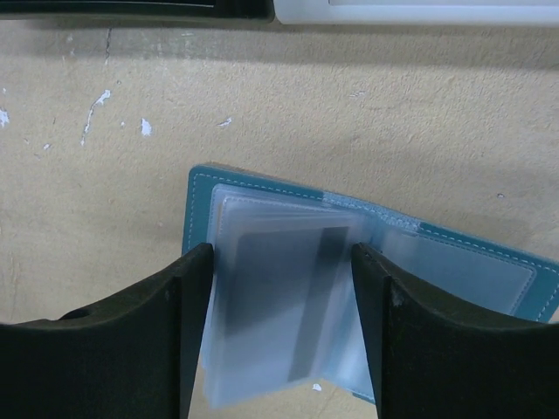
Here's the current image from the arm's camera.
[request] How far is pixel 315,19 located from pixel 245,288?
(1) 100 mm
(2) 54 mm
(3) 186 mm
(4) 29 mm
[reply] (1) 100 mm
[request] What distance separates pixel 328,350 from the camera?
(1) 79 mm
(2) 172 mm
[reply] (2) 172 mm
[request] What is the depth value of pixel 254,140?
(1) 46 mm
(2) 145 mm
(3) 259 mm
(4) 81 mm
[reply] (2) 145 mm
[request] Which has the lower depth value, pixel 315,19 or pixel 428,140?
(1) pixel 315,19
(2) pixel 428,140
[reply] (1) pixel 315,19
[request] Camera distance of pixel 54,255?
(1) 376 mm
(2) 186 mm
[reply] (2) 186 mm
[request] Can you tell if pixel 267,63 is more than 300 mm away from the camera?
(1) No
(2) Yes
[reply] (1) No
